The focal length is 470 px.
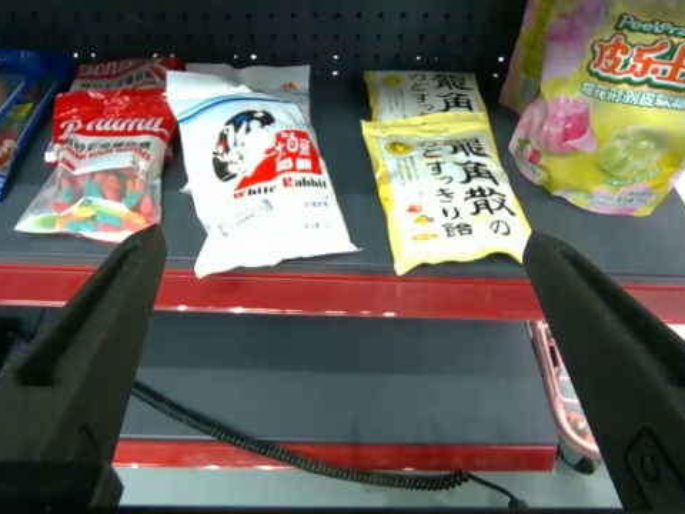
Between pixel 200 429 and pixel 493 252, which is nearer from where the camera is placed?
pixel 493 252

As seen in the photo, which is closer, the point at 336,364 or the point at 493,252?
the point at 493,252

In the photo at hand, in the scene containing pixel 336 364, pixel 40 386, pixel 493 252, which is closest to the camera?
pixel 40 386

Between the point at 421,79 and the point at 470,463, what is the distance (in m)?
0.434

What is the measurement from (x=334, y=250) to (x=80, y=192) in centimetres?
19.5

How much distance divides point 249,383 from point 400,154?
356 millimetres

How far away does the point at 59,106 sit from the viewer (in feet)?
1.266

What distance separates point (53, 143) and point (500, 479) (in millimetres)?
598

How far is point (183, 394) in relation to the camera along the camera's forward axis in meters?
0.572

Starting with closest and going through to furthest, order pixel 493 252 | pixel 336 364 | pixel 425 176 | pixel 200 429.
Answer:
pixel 493 252 < pixel 425 176 < pixel 200 429 < pixel 336 364

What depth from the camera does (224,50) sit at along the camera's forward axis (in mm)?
457

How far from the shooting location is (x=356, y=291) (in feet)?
1.111

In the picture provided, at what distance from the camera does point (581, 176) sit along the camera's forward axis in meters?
0.380

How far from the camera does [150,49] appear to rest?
453mm

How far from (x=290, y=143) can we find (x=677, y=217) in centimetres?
31.7

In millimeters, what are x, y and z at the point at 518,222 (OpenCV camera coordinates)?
(131, -26, 361)

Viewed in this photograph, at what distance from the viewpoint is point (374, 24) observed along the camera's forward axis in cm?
44.5

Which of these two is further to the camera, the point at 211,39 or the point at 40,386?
the point at 211,39

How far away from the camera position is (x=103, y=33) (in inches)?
17.30

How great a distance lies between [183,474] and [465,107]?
0.511 metres

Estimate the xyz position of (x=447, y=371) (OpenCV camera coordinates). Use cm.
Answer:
(13.5, 15.0, 62.2)

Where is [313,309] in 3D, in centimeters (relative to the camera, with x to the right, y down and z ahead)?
(-2.2, 3.8, 34.2)

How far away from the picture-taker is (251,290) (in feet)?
1.088
